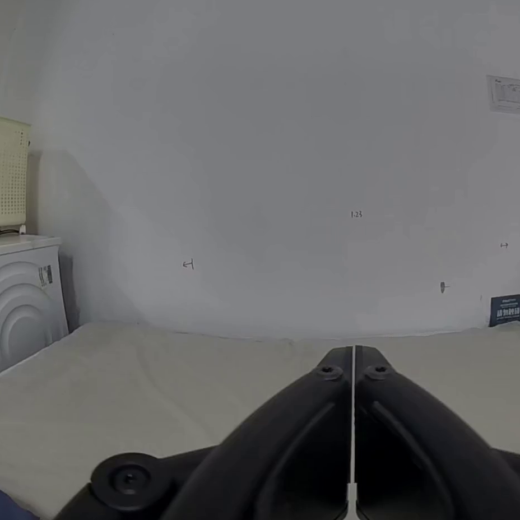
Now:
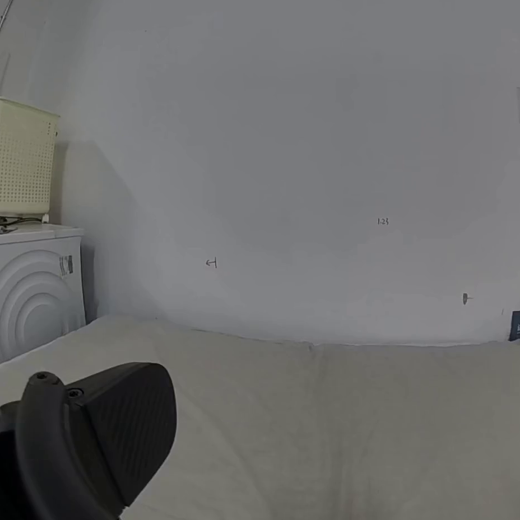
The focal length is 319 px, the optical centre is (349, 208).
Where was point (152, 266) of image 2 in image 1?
[130, 271]
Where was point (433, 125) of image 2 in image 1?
[403, 116]
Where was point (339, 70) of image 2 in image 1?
[307, 65]
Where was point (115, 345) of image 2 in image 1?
[98, 353]
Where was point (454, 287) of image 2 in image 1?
[430, 277]
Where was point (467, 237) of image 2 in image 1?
[441, 226]
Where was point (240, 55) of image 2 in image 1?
[208, 54]
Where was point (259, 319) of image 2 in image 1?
[239, 318]
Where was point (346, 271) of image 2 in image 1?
[322, 266]
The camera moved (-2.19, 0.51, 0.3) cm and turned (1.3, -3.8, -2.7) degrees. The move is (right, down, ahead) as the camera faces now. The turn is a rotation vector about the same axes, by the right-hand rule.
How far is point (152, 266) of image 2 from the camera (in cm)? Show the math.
Same point in image 1: (130, 271)
Lens distortion: too large to triangulate
Depth by eye ≈ 114.3 cm
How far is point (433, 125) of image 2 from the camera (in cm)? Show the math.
Same point in image 1: (403, 116)
Lens distortion: small
Without the rotation = (403, 116) rotated by (-1.3, 3.8, 2.7) degrees = (429, 126)
Shift in x = 429 − 433 = -4 px, too small to triangulate
Depth by eye ≈ 116.7 cm
